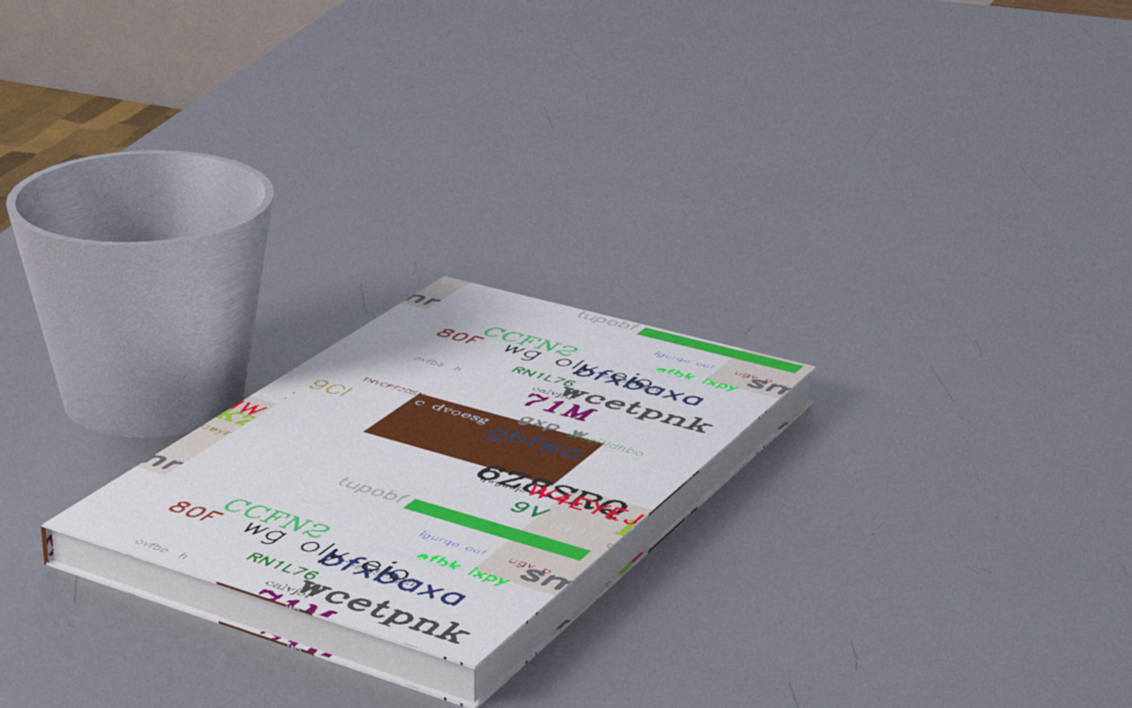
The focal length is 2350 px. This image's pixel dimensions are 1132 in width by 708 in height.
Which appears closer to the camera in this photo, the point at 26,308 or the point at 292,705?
the point at 292,705

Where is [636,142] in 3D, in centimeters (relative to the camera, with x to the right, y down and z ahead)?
(3.3, -10.0, 110.6)

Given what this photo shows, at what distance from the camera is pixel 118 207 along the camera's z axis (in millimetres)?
858

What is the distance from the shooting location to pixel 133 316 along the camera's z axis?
792 millimetres

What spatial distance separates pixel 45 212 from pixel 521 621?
0.862 ft

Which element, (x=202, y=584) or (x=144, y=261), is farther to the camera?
(x=144, y=261)

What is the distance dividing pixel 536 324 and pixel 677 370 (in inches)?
2.53

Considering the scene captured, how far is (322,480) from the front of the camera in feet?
2.505

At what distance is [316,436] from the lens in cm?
79.2

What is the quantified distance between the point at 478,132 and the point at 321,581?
446mm

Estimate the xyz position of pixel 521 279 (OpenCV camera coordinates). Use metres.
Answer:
(-0.018, -0.030, 0.955)

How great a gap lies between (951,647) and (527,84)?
544 mm

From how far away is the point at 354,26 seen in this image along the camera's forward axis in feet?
4.157

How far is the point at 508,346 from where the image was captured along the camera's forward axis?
860 millimetres

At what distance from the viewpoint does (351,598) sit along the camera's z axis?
2.284ft

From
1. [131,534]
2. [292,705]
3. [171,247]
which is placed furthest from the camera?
[171,247]

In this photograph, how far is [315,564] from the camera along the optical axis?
71.4 cm
